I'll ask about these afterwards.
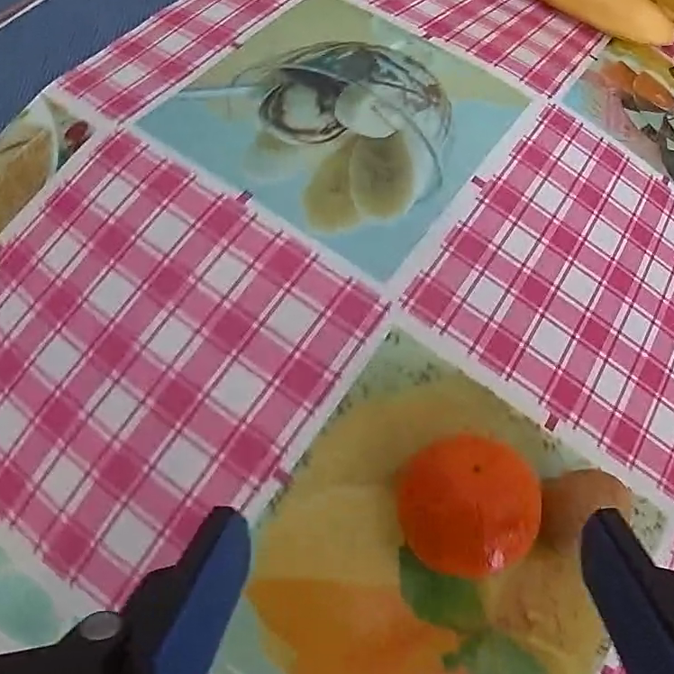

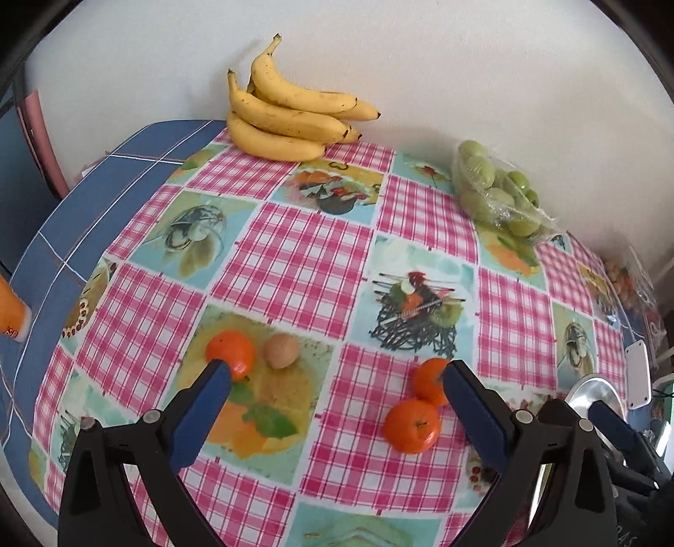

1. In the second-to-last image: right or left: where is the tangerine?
right
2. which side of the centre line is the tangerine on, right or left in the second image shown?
left
